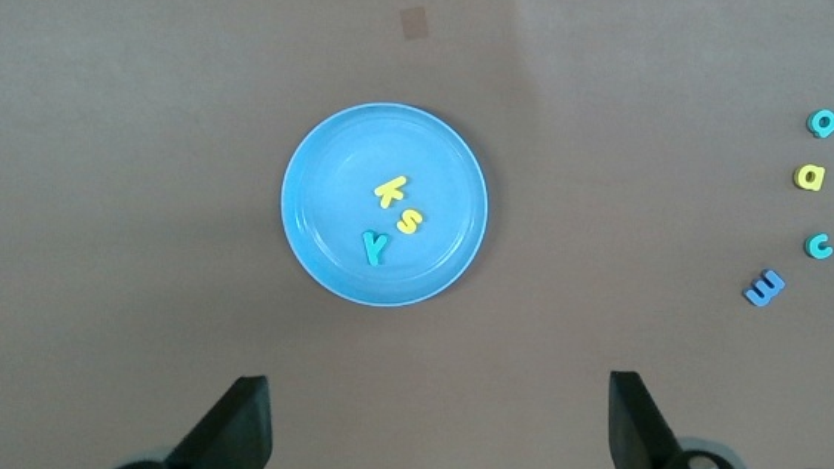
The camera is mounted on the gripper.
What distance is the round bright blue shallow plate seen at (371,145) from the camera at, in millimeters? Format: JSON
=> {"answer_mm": 562}
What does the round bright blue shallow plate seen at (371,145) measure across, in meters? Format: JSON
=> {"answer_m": 0.196}
